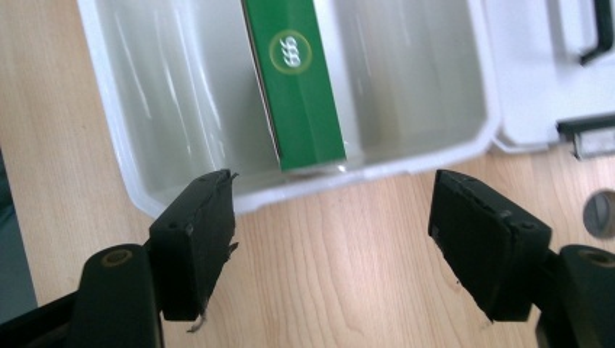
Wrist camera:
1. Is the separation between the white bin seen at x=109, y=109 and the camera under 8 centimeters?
no
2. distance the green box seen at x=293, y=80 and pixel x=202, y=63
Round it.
17 centimeters
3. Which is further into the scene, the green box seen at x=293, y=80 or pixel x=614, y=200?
pixel x=614, y=200
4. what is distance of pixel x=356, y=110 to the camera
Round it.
27 centimeters
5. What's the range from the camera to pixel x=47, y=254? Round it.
25 centimeters
